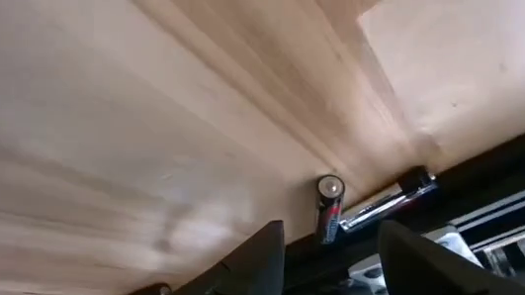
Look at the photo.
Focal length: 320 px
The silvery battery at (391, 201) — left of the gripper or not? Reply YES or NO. NO
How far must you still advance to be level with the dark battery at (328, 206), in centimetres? about 1.7 cm
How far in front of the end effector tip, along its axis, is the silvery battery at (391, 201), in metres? about 0.025 m
